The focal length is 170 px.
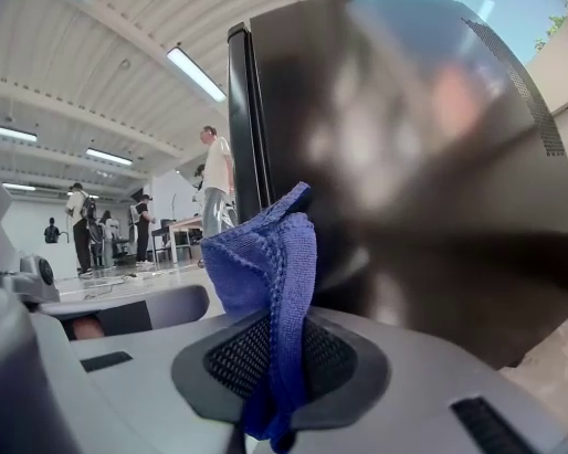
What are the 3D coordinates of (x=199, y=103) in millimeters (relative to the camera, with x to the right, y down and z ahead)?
(-1660, -2410, 2589)

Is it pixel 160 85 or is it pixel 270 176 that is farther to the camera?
pixel 160 85

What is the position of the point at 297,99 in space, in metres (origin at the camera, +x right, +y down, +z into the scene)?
(0.011, -0.098, 0.109)

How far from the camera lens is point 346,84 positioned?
9.7 centimetres

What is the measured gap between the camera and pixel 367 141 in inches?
3.76

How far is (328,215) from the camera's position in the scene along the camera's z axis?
10.5cm

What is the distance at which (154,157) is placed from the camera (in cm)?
375.1

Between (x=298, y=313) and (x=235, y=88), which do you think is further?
(x=235, y=88)

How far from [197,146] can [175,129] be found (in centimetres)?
82.2

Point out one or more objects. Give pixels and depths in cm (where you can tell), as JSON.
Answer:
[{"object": "dark mini fridge", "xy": [402, 158], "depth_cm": 8.9}, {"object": "blue cloth", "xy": [263, 259]}]

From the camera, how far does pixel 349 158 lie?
0.327 ft

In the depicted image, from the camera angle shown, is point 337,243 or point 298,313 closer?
point 298,313

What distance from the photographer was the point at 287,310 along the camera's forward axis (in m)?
0.078

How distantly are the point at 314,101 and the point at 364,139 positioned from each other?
0.048 meters

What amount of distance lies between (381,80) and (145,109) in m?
4.125

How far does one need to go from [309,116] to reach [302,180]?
0.050 m

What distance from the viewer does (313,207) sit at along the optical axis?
10.8 centimetres

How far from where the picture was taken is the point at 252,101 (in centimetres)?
12.2
